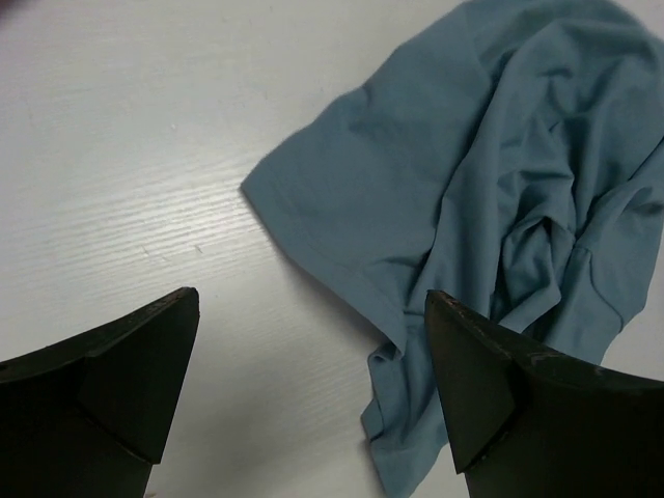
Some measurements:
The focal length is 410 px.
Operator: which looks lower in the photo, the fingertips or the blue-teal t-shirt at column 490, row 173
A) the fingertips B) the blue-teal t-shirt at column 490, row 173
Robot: A
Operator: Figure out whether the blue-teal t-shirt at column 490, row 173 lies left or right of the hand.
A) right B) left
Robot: A
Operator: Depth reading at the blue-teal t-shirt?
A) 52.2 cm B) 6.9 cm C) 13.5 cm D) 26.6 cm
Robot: D
